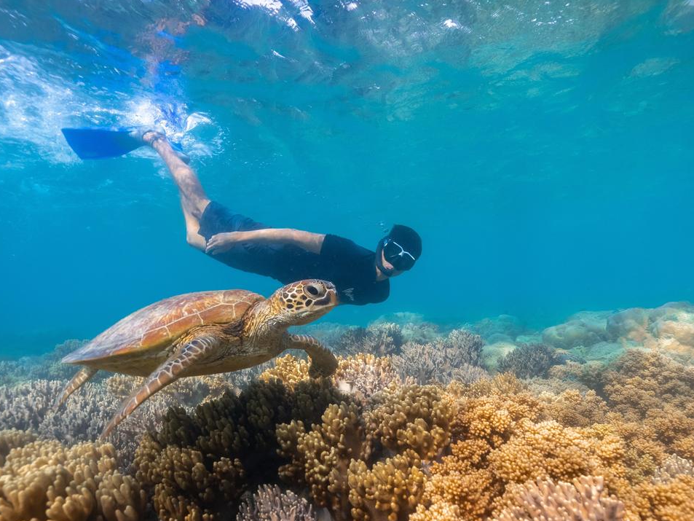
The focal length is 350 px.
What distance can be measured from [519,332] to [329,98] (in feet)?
46.7

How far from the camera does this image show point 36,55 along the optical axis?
46.1 ft

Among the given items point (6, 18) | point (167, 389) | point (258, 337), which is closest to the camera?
point (258, 337)

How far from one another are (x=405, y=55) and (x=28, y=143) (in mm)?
22051

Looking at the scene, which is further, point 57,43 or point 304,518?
point 57,43

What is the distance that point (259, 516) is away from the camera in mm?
2474

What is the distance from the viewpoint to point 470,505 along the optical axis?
2301 millimetres

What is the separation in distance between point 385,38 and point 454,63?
139 inches

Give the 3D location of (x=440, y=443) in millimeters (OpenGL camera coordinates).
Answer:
(764, -1469, -2791)

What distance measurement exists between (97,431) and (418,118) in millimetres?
19879

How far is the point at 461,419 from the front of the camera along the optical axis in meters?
3.00

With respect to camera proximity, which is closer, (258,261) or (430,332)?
(258,261)

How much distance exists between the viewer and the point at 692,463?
3.09 meters

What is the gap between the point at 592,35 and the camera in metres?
13.4

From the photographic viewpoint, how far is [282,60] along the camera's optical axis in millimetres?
14761

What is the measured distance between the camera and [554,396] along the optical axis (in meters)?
4.51

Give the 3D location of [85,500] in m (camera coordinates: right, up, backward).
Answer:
(-1.67, -1.54, -2.43)

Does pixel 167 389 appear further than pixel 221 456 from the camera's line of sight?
Yes

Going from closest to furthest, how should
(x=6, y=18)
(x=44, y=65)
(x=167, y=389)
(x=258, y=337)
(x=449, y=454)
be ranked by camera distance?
(x=449, y=454)
(x=258, y=337)
(x=167, y=389)
(x=6, y=18)
(x=44, y=65)

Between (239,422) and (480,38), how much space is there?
51.9 feet

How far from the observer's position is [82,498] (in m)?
2.41

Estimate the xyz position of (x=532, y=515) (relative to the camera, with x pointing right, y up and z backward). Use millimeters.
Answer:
(1074, -1468, -1954)

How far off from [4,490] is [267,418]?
1615 millimetres
